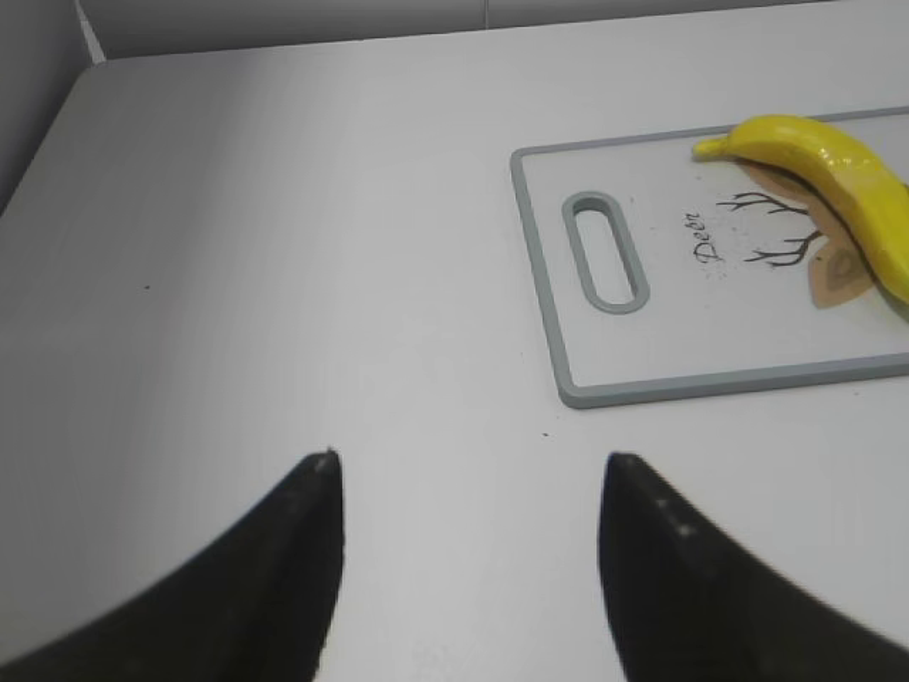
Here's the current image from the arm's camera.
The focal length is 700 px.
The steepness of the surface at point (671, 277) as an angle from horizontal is 0 degrees.
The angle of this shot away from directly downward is 37 degrees.
